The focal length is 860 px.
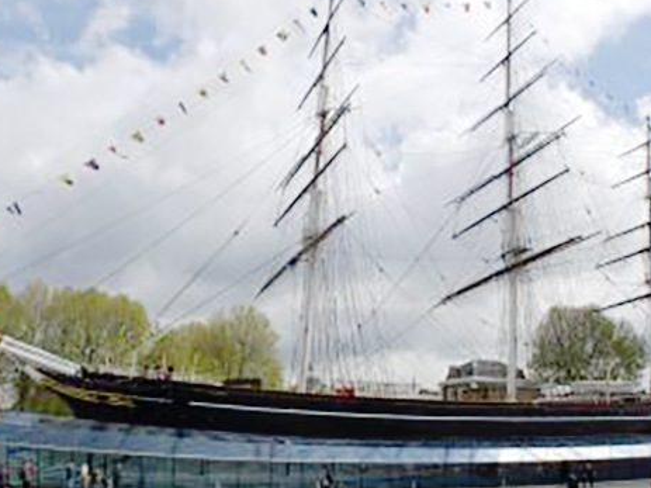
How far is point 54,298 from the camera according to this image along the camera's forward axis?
2004 inches

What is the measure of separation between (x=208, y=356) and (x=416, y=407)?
23.0 metres

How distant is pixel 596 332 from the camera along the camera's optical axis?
67.6 m

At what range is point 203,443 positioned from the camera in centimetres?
3427

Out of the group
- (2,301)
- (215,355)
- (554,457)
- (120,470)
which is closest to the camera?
(120,470)

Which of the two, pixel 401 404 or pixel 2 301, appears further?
pixel 2 301

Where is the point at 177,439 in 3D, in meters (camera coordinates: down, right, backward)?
(7.71, -5.80, -34.38)

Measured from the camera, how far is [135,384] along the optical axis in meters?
35.1

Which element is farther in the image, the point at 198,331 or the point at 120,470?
the point at 198,331

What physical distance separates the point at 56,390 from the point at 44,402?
14.8 m

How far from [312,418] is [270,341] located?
24.0 metres

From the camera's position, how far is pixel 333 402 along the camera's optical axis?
37.7 metres

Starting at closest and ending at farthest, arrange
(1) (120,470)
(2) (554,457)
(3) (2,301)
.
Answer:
(1) (120,470) → (2) (554,457) → (3) (2,301)

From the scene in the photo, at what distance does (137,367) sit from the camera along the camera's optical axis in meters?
39.1

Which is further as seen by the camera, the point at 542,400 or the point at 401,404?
the point at 542,400

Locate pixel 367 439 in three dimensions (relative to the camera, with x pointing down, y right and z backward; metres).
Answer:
(8.77, 1.90, -38.46)

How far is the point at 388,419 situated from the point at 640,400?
66.3 feet

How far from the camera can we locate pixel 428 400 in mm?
40180

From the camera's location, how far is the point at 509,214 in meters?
51.7

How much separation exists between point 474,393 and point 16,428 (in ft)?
84.5

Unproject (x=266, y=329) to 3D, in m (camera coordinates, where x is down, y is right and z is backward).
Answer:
(6.07, -4.14, -61.29)

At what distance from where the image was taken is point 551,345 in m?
68.0

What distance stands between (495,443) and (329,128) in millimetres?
17593
